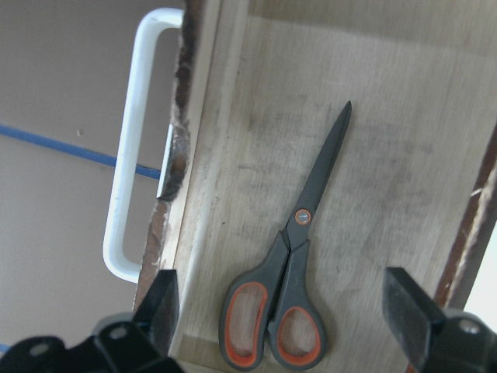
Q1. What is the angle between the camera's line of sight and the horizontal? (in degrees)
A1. 81

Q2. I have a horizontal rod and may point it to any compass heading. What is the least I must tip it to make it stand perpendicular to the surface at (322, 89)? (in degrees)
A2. 85

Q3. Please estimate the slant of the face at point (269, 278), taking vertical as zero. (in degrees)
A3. 84

